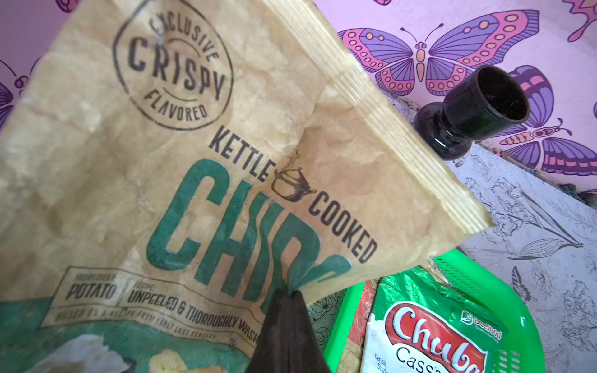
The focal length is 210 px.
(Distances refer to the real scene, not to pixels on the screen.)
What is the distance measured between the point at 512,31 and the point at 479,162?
9.72 inches

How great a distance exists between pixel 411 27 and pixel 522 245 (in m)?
0.48

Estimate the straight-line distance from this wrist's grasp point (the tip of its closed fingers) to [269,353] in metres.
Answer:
0.04

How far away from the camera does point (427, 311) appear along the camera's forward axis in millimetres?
269

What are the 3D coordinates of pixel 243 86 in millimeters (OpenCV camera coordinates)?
(-20, -40, 93)

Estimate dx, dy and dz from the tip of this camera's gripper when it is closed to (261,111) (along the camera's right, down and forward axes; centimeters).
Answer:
(-1.3, -8.2, 0.3)

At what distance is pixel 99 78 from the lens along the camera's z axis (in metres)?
0.07

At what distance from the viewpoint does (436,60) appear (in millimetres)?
433

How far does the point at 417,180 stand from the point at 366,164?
22mm

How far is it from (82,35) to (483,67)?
1.380 feet

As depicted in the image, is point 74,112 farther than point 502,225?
No

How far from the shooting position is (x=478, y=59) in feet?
1.32

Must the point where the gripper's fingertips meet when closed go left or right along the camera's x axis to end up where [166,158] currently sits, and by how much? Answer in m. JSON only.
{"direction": "left", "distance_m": 0.052}

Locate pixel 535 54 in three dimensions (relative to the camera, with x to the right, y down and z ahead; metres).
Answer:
(0.433, -0.210, 0.367)

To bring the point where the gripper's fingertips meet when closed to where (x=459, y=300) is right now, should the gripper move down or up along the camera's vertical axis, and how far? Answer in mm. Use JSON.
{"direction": "down", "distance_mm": 100}

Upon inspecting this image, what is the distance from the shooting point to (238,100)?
9.5 centimetres

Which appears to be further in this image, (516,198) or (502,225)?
(516,198)

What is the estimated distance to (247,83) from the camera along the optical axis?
0.306ft

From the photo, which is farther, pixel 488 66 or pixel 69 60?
pixel 488 66

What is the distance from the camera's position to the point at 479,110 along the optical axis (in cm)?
28.2

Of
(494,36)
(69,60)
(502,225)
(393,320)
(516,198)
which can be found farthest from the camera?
(516,198)

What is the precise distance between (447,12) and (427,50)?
63 millimetres

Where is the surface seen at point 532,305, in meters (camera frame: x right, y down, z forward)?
(0.464, 0.219, 0.398)

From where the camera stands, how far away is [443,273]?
28.9cm

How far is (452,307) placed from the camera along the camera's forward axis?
0.909 ft

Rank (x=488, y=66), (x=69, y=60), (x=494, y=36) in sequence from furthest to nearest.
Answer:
1. (x=494, y=36)
2. (x=488, y=66)
3. (x=69, y=60)

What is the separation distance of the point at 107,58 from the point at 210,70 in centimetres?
3.4
